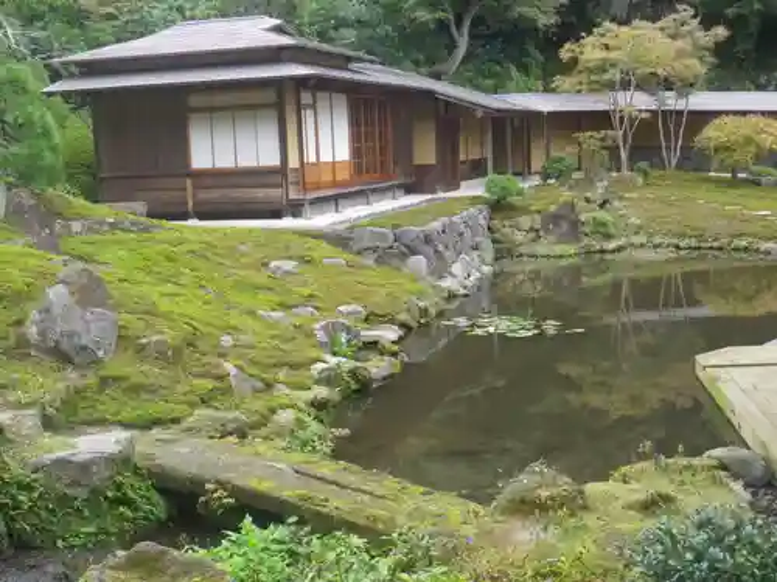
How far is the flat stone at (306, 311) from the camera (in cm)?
1336.7
